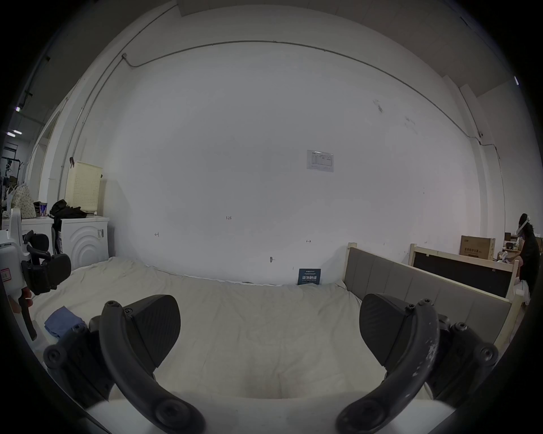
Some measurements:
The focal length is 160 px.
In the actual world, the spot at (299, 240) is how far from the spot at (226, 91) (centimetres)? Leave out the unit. 147.4
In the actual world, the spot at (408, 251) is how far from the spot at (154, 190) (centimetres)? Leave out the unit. 248.6
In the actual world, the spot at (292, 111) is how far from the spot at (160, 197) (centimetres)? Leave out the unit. 134.3
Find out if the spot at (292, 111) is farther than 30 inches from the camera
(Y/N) Y
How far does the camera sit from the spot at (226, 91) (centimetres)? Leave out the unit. 114.8
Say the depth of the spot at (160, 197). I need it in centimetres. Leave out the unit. 112.9
